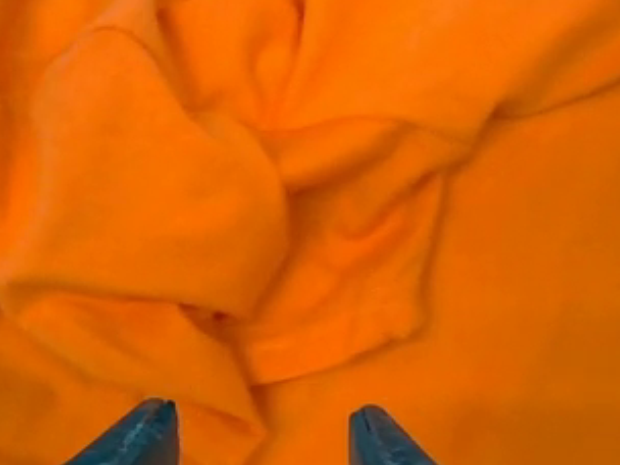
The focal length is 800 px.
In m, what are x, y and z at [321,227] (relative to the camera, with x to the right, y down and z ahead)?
(0.004, -0.001, 0.281)

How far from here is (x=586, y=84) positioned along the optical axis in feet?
0.885

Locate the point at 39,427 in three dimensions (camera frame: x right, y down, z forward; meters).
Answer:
(-0.100, 0.072, 0.286)

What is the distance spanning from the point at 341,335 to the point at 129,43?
11.5 cm

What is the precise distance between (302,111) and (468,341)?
0.313 feet

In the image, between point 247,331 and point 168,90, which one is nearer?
point 168,90

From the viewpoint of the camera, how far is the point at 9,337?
11.53 inches

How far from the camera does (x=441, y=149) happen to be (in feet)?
0.866

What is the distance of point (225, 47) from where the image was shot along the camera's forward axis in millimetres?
269

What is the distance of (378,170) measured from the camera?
0.269 meters

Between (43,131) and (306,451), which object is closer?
(43,131)

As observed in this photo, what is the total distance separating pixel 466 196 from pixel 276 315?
7.7cm

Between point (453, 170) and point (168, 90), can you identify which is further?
point (453, 170)

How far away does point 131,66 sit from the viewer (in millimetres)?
247

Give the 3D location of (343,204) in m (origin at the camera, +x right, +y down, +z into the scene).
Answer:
(0.011, -0.009, 0.278)

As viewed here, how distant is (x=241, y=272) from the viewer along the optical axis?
0.257m

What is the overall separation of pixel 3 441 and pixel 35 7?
154 mm

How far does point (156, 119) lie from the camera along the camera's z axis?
0.808 feet

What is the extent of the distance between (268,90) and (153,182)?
0.053 m

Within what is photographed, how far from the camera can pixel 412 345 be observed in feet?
0.898

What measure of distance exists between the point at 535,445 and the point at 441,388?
0.037 meters
